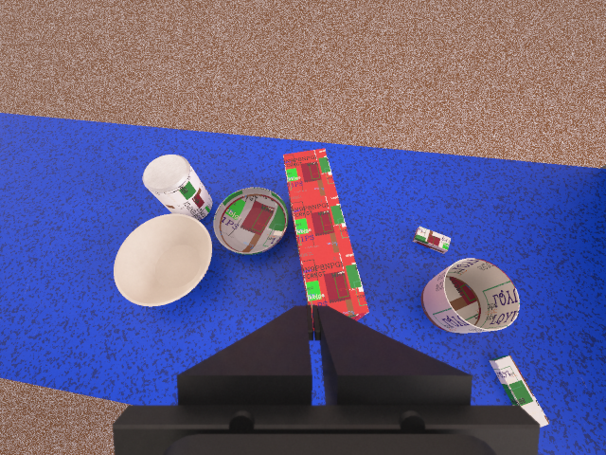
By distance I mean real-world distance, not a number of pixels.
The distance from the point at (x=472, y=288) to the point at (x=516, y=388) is 13.4 centimeters.
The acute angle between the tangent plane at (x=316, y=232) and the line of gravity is 90°.
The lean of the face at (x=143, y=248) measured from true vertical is 36°.
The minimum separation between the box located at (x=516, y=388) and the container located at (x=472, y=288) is 4.5 centimeters.
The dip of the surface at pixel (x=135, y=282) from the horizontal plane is 54°.
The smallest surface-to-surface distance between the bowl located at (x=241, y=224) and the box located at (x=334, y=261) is 0.7 centimeters.
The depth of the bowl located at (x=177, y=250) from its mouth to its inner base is 4.8 centimeters.
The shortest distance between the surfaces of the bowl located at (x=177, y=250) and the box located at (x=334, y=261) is 13.4 centimeters.
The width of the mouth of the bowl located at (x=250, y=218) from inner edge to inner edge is 12.6 centimeters.
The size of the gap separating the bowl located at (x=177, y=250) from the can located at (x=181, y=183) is 0.6 centimeters.
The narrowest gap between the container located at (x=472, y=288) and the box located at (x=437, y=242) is 4.1 centimeters.
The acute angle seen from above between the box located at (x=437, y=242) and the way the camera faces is 60°.
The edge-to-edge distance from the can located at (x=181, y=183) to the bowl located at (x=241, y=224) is 2.9 centimeters.
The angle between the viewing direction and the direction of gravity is 26°.
